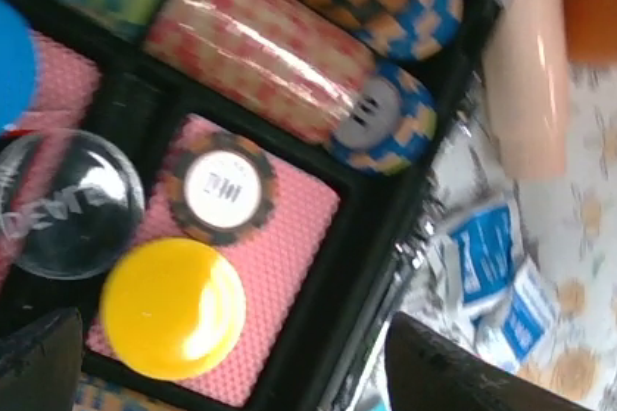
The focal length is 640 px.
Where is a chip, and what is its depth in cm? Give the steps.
Pixel: (223, 177)
Opposite edges: (220, 133), (220, 245)
Span in the image = 245 - 133 = 112 px
True span ≈ 3.9 cm
Depth = focal length * true span / span in the image = 640 * 3.9 / 112 = 22.3 cm
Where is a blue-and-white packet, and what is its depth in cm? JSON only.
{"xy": [517, 324], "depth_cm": 29.3}
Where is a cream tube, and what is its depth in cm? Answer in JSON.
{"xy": [526, 36], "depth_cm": 25.3}
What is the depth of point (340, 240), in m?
0.238
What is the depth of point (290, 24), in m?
0.202
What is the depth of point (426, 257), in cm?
28.1
